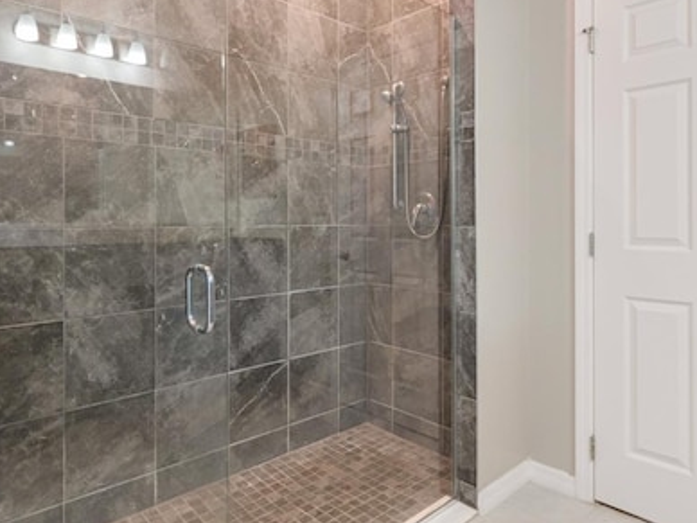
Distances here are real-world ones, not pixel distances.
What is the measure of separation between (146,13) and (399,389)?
2101 mm

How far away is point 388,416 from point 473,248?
45.2 inches

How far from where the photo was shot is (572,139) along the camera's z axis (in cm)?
203

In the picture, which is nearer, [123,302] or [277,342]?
[123,302]

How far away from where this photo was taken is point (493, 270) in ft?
6.72

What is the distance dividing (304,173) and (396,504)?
1579mm

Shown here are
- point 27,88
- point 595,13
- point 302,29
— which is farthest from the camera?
point 302,29

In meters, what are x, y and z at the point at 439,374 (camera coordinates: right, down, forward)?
(0.43, 0.53, 2.31)

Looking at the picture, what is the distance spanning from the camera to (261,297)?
235cm

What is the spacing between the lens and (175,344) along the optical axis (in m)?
1.87

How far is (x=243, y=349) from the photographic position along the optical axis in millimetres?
2252

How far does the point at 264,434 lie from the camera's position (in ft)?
7.86

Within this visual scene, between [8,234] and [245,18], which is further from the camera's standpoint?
[245,18]

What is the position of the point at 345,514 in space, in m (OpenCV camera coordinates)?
(-0.01, 1.01, 1.97)

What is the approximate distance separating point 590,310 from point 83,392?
6.73 feet

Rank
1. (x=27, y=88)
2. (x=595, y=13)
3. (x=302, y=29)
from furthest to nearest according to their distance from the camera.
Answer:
(x=302, y=29), (x=595, y=13), (x=27, y=88)

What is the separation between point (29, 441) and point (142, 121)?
47.9 inches

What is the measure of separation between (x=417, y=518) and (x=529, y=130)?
68.0 inches

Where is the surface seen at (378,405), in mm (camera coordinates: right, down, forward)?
(161, 786, 2680)

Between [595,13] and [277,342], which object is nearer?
[595,13]

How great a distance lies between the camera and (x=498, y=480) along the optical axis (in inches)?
82.3

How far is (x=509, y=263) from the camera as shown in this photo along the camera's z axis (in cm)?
213

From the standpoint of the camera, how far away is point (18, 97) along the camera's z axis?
5.16 feet
